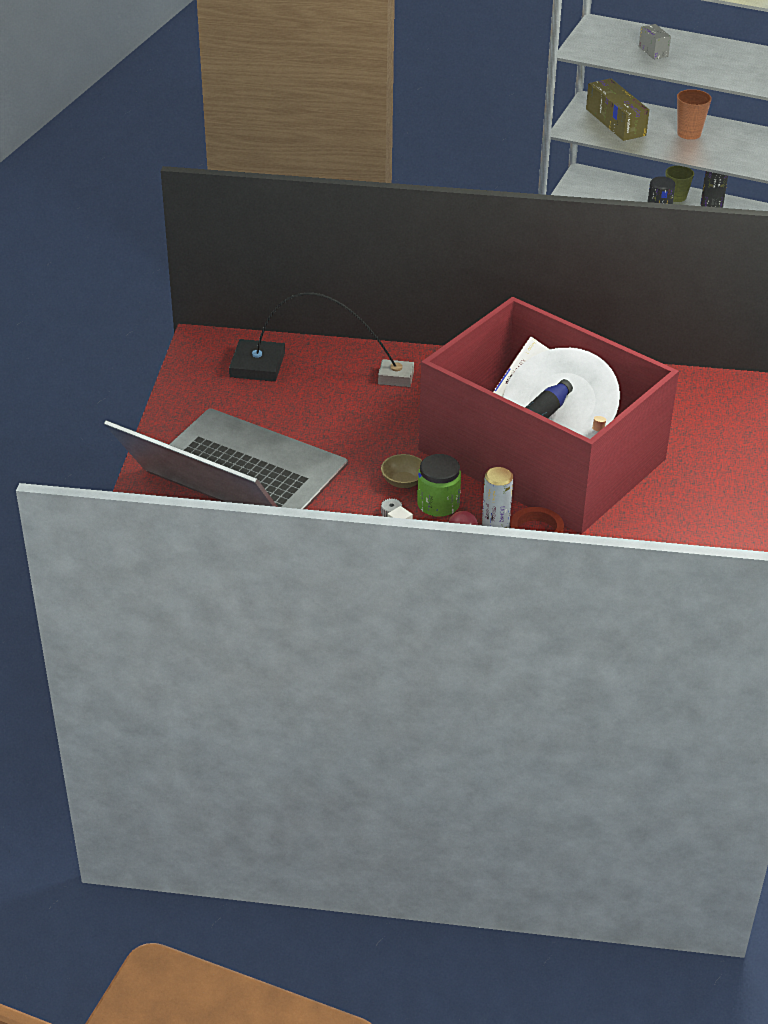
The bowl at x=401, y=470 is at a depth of 3.41 meters.
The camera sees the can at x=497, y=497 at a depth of 3.20 meters.
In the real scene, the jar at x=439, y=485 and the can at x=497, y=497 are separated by 0.12 meters, point to point.
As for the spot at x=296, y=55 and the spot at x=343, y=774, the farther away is the spot at x=296, y=55.
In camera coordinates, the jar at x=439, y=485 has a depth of 3.26 meters.
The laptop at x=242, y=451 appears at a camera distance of 3.44 meters.
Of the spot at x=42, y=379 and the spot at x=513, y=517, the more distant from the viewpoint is the spot at x=42, y=379.
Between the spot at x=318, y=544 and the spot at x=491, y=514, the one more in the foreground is the spot at x=318, y=544.
